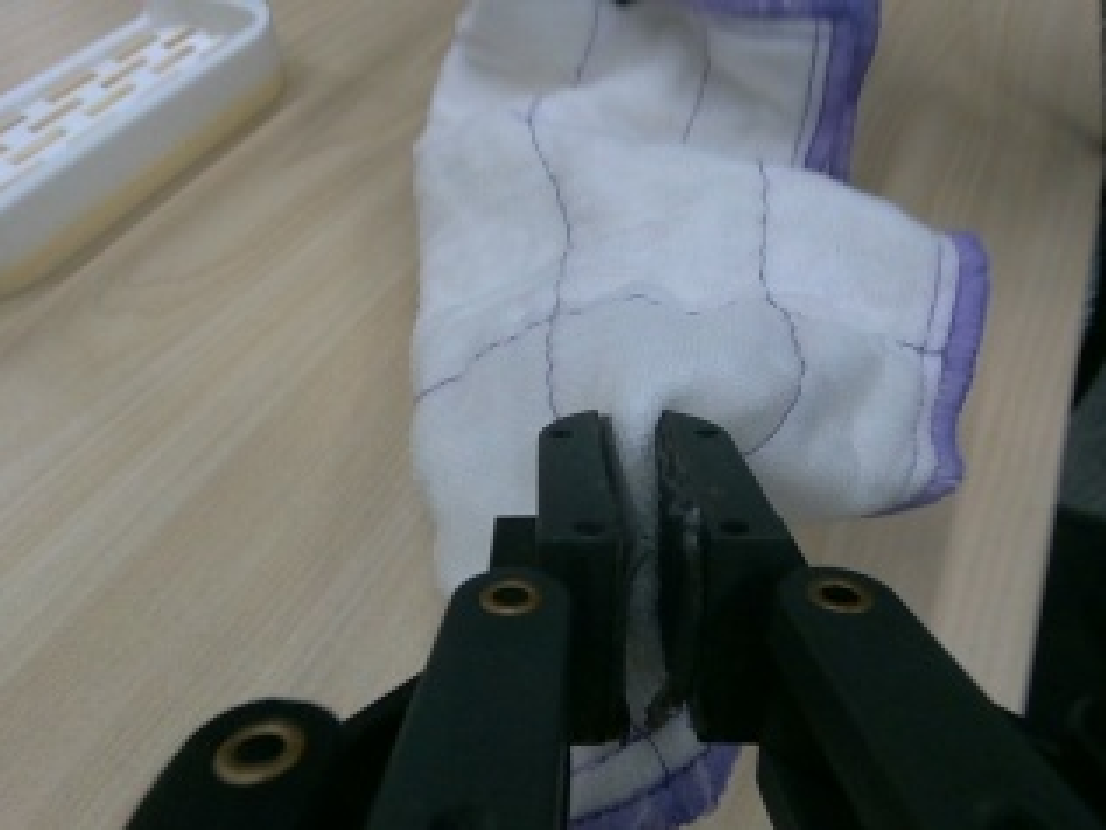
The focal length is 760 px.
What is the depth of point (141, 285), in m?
0.23
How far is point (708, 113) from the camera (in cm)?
19.2
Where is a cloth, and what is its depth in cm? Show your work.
Pixel: (663, 271)
Edge pixels: (421, 294), (985, 294)
Size in the image = 985 - 421 = 564 px
True size: about 12.3 cm
Distance = focal length * true size / size in the image = 760 * 12.3 / 564 = 16.6 cm
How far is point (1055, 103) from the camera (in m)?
0.31
